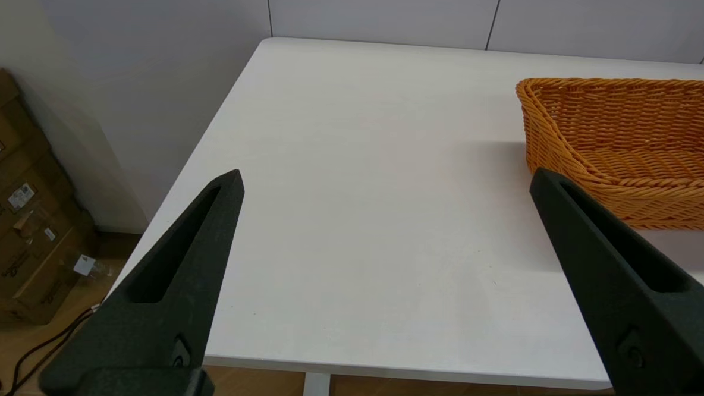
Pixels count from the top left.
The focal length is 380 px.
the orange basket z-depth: 464 millimetres.
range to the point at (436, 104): 550 millimetres.
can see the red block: N.
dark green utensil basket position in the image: Dark green utensil basket not visible.
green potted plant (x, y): Not visible.
